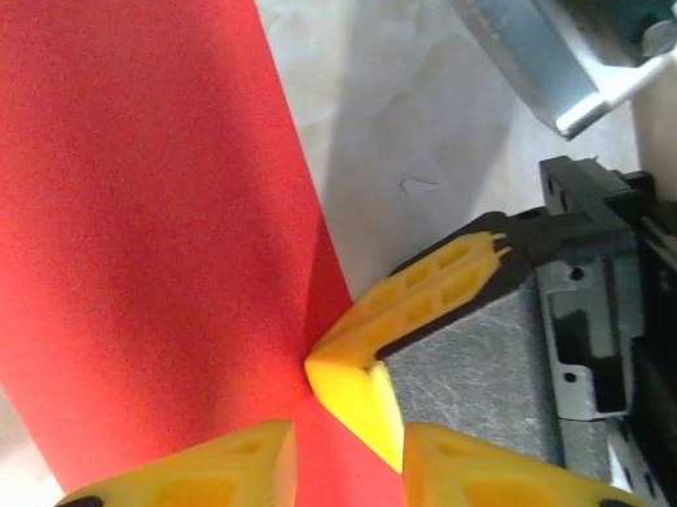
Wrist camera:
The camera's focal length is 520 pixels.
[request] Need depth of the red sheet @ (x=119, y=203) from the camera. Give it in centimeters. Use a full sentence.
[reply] From the lens, the red sheet @ (x=119, y=203) is about 11.6 centimeters away.
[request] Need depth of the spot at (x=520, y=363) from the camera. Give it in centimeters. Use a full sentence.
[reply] From the lens, the spot at (x=520, y=363) is about 10.5 centimeters away.
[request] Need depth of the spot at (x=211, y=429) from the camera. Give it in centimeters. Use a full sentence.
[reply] From the lens, the spot at (x=211, y=429) is about 13.2 centimeters away.
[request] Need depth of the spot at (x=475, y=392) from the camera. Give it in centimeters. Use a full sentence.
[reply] From the lens, the spot at (x=475, y=392) is about 11.0 centimeters away.
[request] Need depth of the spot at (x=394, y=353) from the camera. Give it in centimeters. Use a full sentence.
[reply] From the lens, the spot at (x=394, y=353) is about 11.1 centimeters away.
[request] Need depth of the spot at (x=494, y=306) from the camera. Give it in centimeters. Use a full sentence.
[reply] From the lens, the spot at (x=494, y=306) is about 10.2 centimeters away.
